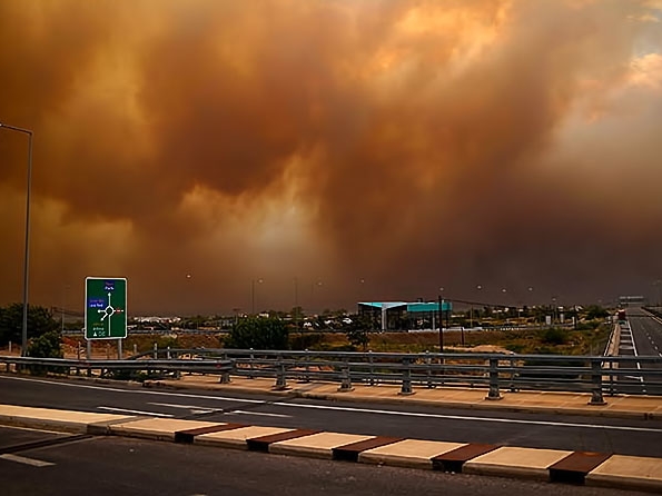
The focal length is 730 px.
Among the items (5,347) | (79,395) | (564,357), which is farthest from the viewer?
(5,347)

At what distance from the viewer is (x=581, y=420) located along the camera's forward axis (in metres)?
15.5

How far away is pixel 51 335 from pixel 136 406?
2369cm

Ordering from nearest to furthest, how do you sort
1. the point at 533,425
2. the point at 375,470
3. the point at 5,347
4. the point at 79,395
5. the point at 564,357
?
the point at 375,470, the point at 533,425, the point at 564,357, the point at 79,395, the point at 5,347

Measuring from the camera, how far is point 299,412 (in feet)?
58.1

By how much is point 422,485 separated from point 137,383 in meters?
19.2

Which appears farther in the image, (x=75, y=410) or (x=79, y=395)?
(x=79, y=395)

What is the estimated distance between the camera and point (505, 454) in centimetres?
1122

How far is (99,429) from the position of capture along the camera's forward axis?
47.3ft

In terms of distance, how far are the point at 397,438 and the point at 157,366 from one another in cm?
1441

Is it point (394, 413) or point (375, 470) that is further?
point (394, 413)

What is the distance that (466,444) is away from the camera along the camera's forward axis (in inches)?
488

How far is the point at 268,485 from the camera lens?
31.3 ft

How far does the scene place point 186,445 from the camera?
13.0m

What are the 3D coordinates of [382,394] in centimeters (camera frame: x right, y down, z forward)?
(142, 407, 2041)

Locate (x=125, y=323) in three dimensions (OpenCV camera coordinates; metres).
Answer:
(-8.52, 3.11, 30.48)

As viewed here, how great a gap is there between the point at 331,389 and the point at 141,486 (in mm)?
12433

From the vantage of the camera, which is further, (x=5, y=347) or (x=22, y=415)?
(x=5, y=347)

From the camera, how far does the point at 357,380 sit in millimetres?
24588

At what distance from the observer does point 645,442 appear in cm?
1264

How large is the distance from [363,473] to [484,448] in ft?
8.25

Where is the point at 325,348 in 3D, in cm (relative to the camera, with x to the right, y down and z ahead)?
(-59, 1075, 7838)

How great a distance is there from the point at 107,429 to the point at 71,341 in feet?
211
